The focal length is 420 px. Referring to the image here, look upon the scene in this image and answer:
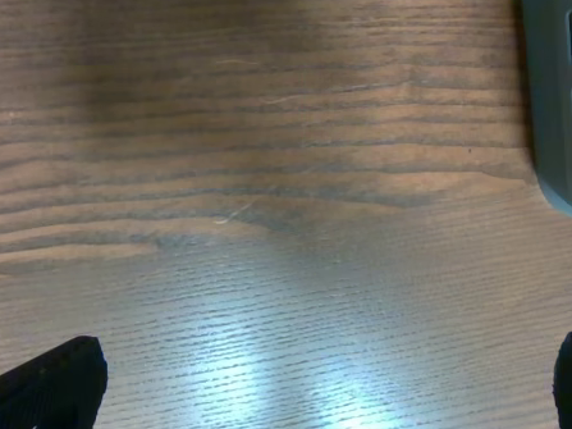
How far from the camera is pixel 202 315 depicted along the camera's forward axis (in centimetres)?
23.3

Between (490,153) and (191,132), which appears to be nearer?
(191,132)

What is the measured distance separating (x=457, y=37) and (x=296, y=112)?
0.105 m

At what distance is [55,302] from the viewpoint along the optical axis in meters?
0.222

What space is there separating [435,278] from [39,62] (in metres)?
0.246

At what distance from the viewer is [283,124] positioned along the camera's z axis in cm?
22.8

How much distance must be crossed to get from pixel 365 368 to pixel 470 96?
173mm

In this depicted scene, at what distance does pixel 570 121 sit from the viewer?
20.3 centimetres

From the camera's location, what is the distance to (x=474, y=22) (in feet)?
0.775

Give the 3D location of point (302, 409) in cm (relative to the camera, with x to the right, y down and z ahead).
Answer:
(1.0, 11.6, 24.6)

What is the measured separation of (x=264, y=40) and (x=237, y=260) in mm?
120

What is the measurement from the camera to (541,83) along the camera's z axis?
0.226 metres

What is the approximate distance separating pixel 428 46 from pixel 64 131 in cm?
20.2

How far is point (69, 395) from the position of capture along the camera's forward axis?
85mm

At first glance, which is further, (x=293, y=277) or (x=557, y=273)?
(x=557, y=273)

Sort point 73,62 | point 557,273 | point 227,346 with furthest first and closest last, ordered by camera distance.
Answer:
point 557,273, point 227,346, point 73,62

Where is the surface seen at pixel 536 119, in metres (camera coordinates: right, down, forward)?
(0.147, -0.056, 0.237)

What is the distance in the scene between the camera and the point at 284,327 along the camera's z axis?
240 millimetres

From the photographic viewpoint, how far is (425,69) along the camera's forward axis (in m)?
0.235

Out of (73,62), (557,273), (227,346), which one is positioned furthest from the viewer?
(557,273)

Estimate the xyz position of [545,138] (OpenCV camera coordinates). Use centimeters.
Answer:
(14.9, -4.3, 23.1)

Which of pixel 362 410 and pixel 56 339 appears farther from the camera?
pixel 362 410

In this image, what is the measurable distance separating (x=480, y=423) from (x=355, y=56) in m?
0.242
